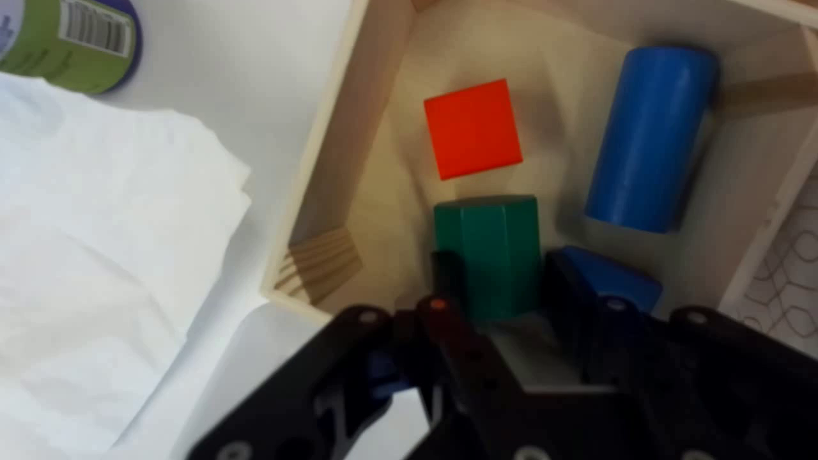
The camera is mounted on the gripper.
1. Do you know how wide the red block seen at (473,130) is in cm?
3 centimetres
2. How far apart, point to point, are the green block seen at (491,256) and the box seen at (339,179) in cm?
7 centimetres
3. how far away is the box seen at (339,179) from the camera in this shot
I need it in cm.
19 centimetres
